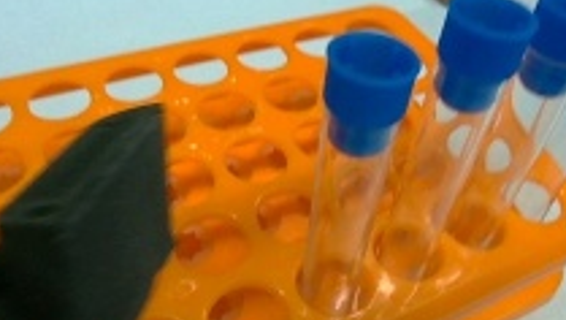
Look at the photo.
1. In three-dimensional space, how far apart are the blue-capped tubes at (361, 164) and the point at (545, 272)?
8.3cm
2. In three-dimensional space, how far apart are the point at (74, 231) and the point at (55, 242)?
0.2cm
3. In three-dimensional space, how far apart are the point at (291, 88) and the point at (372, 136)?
9.5cm
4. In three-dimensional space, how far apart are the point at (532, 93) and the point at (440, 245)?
4.9cm
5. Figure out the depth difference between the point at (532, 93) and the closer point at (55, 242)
6.0cm
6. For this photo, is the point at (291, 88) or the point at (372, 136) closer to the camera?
The point at (372, 136)
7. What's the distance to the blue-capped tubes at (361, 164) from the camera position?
11.1cm
